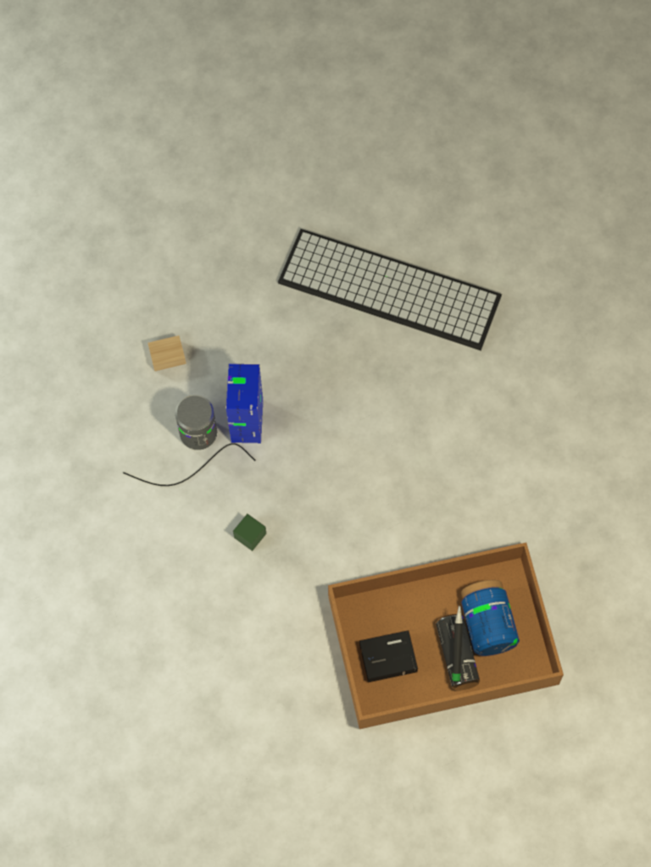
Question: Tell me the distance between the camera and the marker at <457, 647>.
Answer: Its depth is about 10.8 ft.

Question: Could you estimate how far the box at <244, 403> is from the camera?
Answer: The box at <244, 403> sits about 11.1 ft away.

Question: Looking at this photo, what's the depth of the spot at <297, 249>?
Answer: 12.1 ft.

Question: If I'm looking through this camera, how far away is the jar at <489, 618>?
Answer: Roughly 10.9 ft.

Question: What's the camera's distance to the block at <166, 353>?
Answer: I'd say 11.7 ft.

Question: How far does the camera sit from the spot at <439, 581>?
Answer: That's 11.2 ft.

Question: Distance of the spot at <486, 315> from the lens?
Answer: Around 11.9 ft.

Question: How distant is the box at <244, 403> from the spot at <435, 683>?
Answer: My estimate is 2.1 ft.

